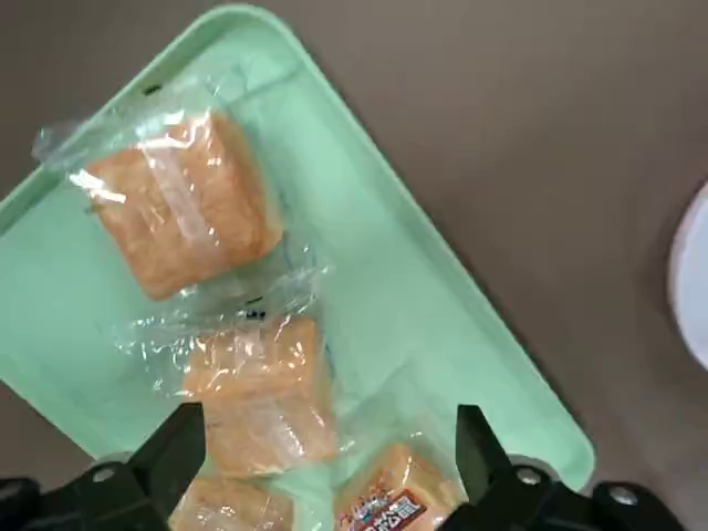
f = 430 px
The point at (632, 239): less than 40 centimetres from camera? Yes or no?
yes

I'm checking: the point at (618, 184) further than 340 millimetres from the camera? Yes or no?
no

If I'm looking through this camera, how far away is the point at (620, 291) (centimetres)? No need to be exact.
27

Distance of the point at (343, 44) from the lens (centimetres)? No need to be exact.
23

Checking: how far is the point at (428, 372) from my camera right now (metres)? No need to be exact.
0.28

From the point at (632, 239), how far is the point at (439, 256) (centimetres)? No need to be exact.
12

